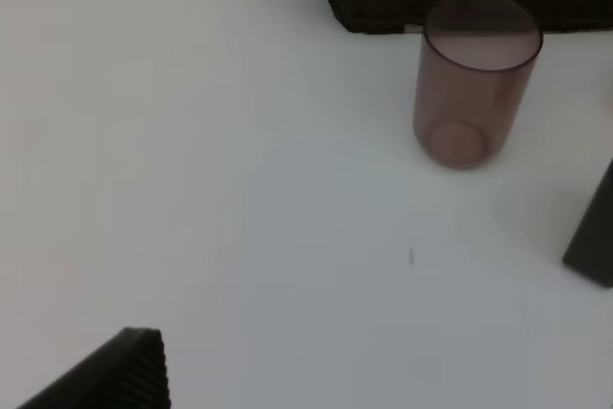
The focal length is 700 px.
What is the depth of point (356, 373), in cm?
37.4
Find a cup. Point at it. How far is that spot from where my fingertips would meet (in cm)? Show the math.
Where the fingertips would meet: pixel (393, 345), depth: about 12.4 cm
Cup: pixel (482, 42), depth: about 40.8 cm
Forward = object depth - fingertip depth = 40.8 - 12.4 = 28.4 cm
Right of the fingertips: about 5.9 cm
Down from the fingertips: about -10.8 cm
Straight-line distance = sqrt(forward^2 + right^2 + down^2) = sqrt(28.4^2 + 5.9^2 + (-10.8)^2) = 31.0 cm
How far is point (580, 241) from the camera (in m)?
0.392
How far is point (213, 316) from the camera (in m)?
0.388
